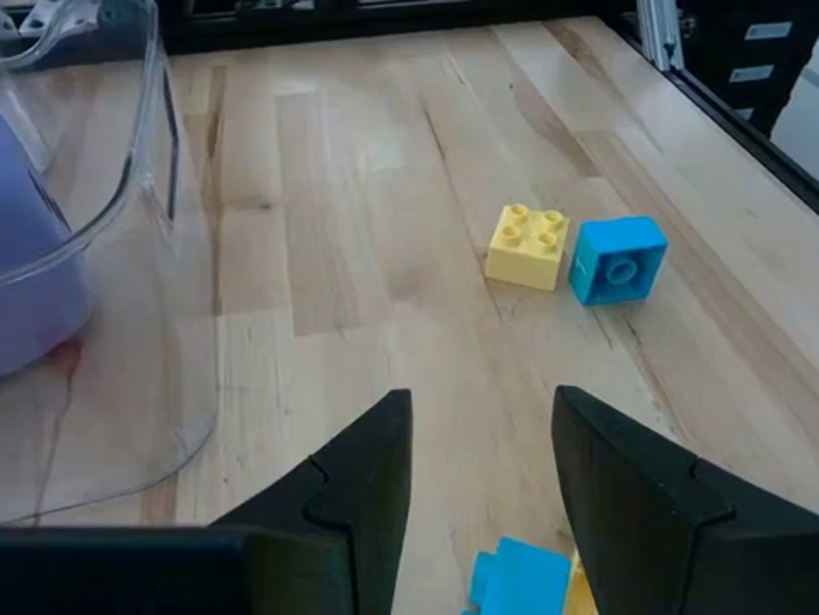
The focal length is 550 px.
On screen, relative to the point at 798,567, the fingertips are higher.
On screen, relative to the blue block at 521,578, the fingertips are higher.
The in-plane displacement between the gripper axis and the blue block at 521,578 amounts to 1.1 centimetres to the right and 5.6 centimetres down.
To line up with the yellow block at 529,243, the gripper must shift right.
